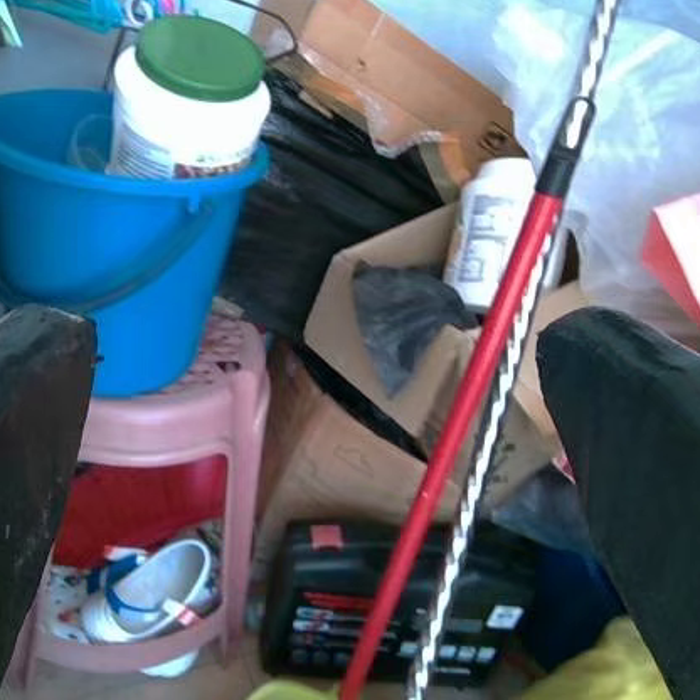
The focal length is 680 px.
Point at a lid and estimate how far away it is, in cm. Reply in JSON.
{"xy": [201, 59], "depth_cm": 58.8}
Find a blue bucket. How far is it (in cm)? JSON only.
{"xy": [125, 253], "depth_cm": 59.7}
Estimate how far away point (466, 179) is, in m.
0.88
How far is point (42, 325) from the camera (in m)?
0.09
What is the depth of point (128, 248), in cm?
59.6
